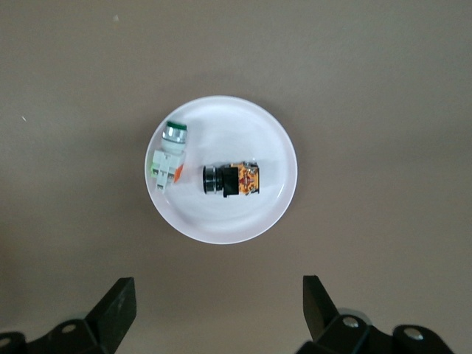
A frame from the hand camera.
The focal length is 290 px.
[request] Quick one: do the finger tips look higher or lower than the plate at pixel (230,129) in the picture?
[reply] Lower.
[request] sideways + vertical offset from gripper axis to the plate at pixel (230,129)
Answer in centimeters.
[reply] 0.4 cm to the right; 9.7 cm up.
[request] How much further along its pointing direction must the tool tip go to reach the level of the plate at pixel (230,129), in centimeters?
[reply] 19.5 cm.
